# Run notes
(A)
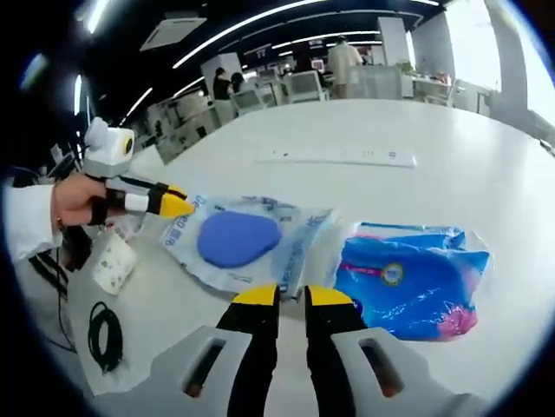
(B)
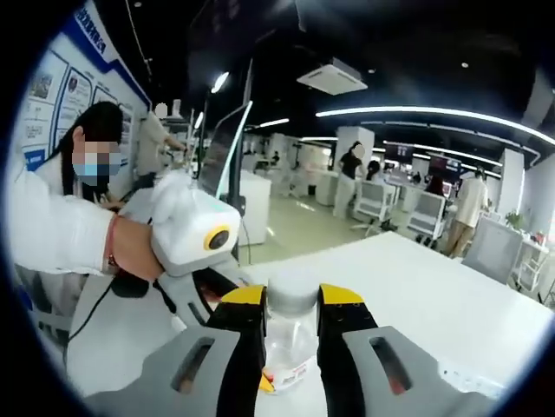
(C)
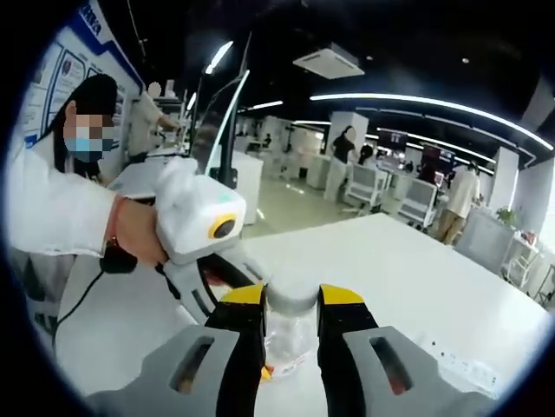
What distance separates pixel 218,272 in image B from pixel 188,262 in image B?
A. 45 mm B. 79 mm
A.

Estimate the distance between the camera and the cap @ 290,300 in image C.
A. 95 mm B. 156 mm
A.

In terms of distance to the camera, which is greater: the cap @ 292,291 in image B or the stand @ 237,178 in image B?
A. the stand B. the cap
A.

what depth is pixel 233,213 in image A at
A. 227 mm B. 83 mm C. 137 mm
A.

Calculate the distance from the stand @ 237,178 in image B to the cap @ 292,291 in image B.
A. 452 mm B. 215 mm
A.

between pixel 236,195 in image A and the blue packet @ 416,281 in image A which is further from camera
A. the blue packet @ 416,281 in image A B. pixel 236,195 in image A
B.

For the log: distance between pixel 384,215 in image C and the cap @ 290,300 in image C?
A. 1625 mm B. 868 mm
B.

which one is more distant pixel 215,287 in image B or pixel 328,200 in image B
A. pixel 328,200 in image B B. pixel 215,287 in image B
A.

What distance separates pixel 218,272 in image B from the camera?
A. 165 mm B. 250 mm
A.

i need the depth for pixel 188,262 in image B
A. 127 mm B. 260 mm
A.

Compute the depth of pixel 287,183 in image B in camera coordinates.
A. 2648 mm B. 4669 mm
B.

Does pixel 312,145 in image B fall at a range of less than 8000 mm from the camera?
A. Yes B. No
A.

